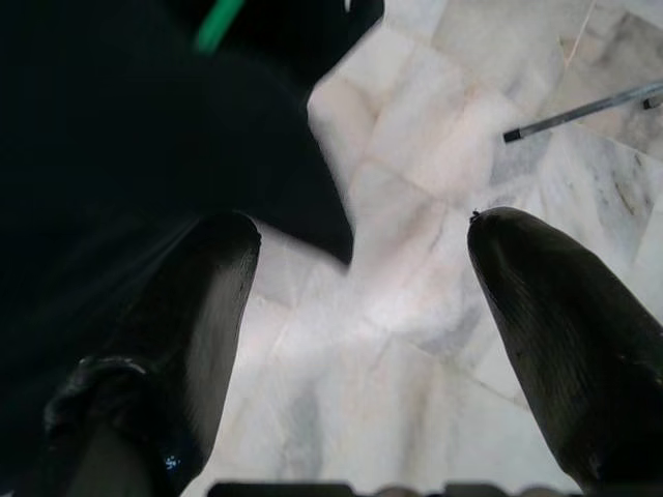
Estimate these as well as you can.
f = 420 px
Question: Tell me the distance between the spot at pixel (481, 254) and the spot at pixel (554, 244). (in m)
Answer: 0.020 meters

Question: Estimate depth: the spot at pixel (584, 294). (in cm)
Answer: 6.5 centimeters

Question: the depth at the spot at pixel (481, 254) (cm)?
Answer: 9.6 centimeters

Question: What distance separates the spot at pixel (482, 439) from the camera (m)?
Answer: 0.827 meters

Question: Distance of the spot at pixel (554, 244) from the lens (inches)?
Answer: 3.0 inches

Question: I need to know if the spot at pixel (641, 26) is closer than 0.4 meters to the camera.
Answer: No

